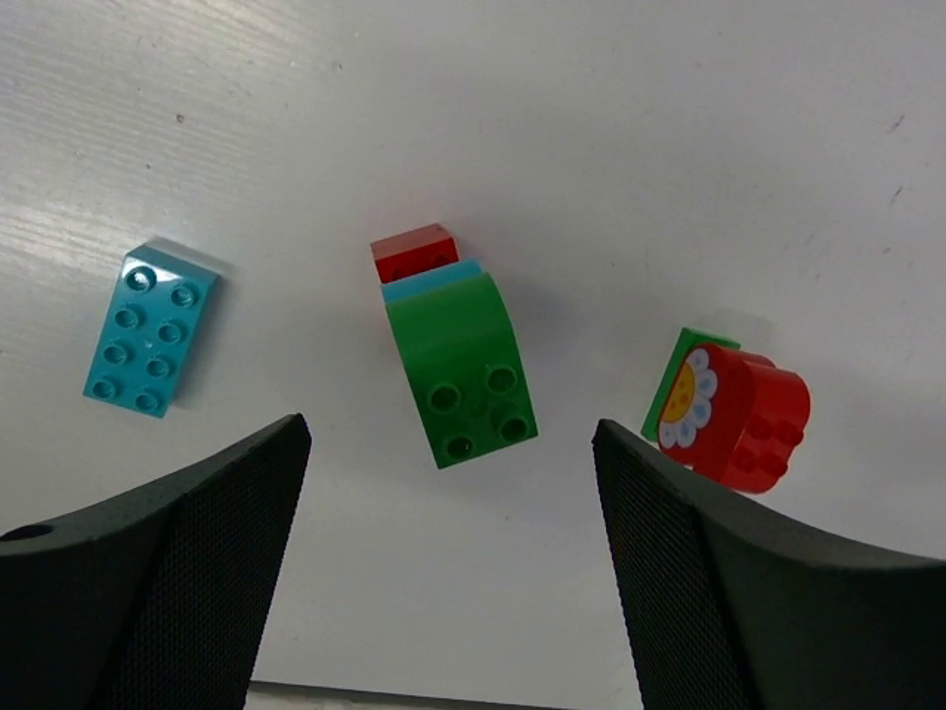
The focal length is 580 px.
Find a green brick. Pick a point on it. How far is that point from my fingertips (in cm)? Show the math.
Where the fingertips would meet: at (447, 427), depth ≈ 14.9 cm
Green brick: at (454, 336), depth ≈ 15.5 cm
Forward = object depth − fingertip depth = 15.5 − 14.9 = 0.6 cm
Right of the fingertips ≈ 0.2 cm
Down from the fingertips ≈ -2.4 cm
Total distance = √(forward² + right² + down²) = √(0.6² + 0.2² + (-2.4)²) = 2.5 cm
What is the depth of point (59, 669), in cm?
6.3
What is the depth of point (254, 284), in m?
0.249
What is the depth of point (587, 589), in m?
0.350
